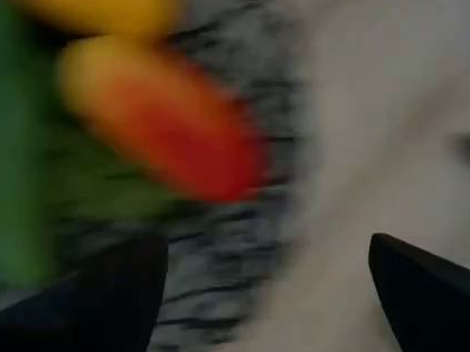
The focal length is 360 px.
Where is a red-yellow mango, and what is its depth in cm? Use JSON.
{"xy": [153, 107], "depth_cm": 17.7}
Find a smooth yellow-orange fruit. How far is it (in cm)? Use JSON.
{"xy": [131, 11], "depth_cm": 19.0}
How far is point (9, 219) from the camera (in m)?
0.215
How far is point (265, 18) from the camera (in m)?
0.279
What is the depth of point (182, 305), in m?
0.305
